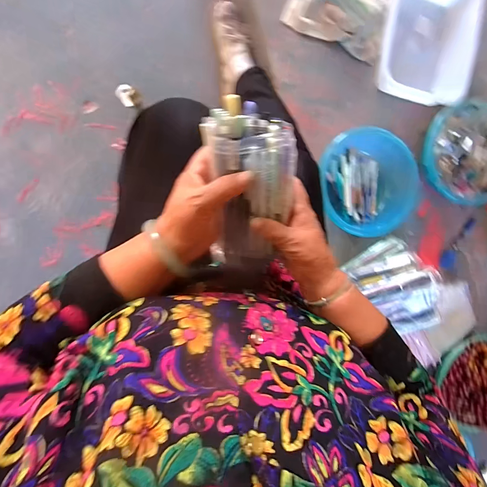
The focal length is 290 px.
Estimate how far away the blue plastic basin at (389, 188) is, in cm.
66.6
